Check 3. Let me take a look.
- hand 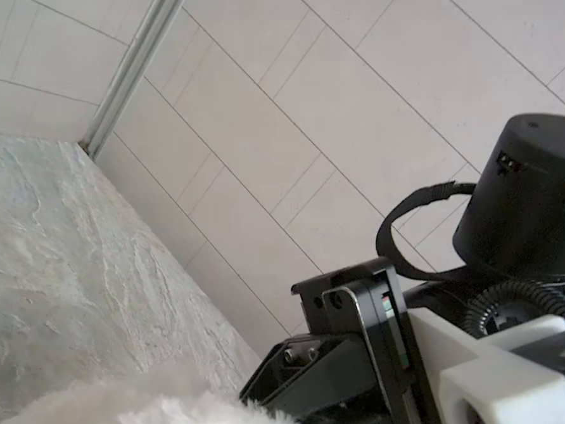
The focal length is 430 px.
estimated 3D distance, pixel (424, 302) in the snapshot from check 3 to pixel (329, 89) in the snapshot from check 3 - 23.0 inches
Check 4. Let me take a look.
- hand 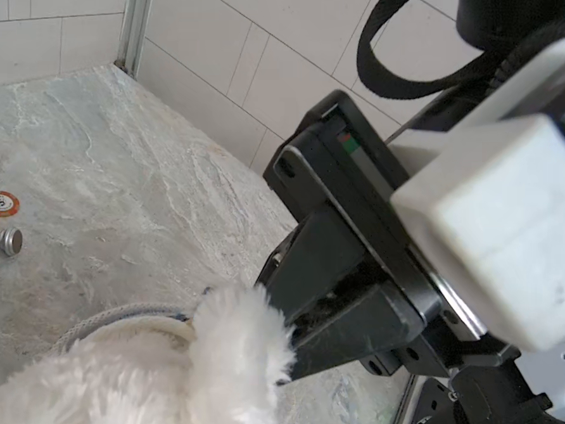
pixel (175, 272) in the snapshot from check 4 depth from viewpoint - 20.6 inches
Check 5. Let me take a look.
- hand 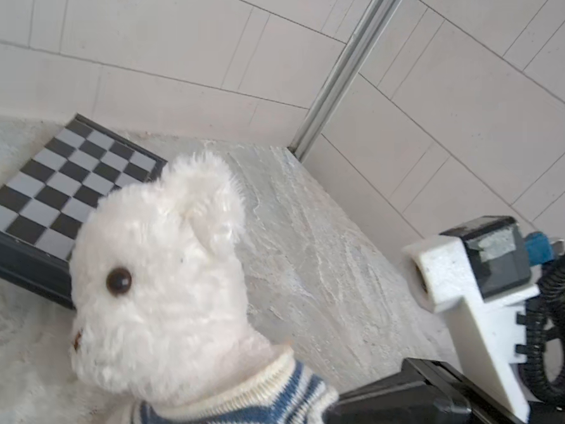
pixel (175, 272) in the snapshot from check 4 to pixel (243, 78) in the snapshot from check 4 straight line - 16.4 inches
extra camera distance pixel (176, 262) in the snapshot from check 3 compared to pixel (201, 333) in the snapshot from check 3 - 4.4 inches
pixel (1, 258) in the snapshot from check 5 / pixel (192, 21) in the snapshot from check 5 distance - 17.2 inches
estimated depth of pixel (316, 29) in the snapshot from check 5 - 32.2 inches
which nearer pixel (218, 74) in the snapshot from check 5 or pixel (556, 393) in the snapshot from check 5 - pixel (556, 393) in the snapshot from check 5
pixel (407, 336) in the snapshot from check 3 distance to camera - 7.3 inches
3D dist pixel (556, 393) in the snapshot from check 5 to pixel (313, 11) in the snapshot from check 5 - 26.8 inches
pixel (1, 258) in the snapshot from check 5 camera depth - 13.2 inches
